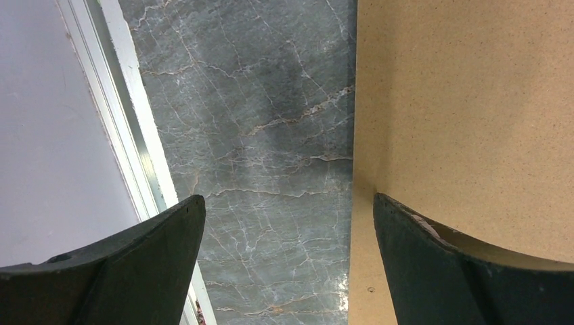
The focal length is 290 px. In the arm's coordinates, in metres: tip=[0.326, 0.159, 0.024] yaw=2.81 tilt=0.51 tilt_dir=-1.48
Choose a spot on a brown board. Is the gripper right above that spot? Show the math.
Brown board: at (465, 108)
Where the gripper would land: (294, 186)
Gap right in the picture ≈ 0.077 m
Gap up in the picture ≈ 0.048 m
Picture right, in the arm's axes = (cos(yaw), sin(yaw)) = (cos(2.81), sin(2.81)) = (-0.946, 0.326)
Picture up, in the arm's axes = (-sin(yaw), cos(yaw)) = (-0.326, -0.946)
Move = gap right · picture right + gap up · picture up = 0.077 · (-0.946, 0.326) + 0.048 · (-0.326, -0.946) = (-0.088, -0.020) m
New position = tip + move = (0.326, 0.159) + (-0.088, -0.020) = (0.238, 0.139) m
Length of the move = √((-0.088)² + (-0.020)²) = 0.090 m
Lined up (within 0.02 m)? 0.090 ≥ 0.02, so no
